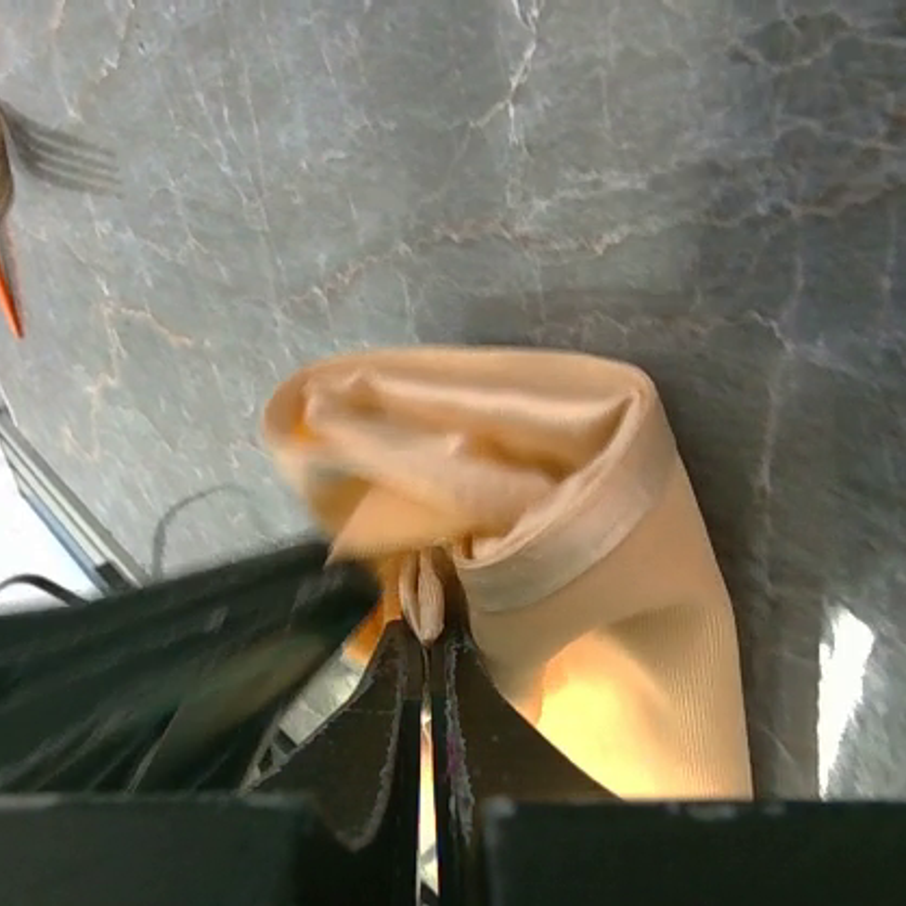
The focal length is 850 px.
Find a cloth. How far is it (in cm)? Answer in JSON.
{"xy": [516, 475], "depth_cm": 12.8}
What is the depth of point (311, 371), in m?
0.149
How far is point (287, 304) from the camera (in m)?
0.201
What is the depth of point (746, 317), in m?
0.108
